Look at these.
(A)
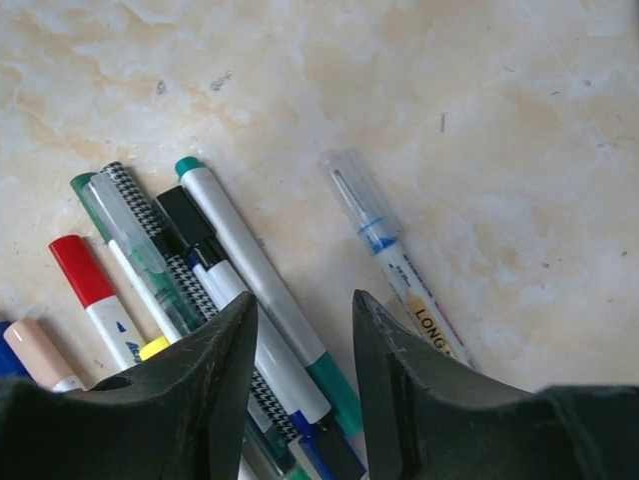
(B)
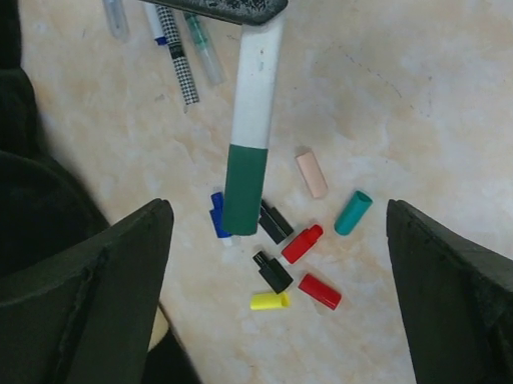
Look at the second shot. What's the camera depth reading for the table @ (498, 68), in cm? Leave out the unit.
22.9
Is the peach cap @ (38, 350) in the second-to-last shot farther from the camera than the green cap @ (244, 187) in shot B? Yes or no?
yes
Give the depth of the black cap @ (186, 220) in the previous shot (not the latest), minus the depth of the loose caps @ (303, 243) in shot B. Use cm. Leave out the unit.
-13.9
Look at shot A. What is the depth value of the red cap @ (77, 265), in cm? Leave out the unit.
17.1
